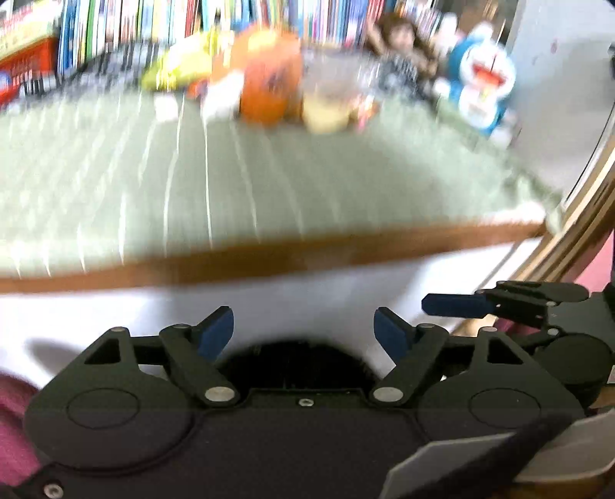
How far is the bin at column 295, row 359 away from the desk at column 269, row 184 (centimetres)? 27.1cm.
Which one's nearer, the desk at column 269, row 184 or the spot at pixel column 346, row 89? The desk at column 269, row 184.
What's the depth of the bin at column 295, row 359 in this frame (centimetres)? 38.6cm.
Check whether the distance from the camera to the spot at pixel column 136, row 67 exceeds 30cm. Yes.
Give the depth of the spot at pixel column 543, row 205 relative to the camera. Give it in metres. 0.331m.
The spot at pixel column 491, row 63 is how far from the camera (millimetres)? 429mm.
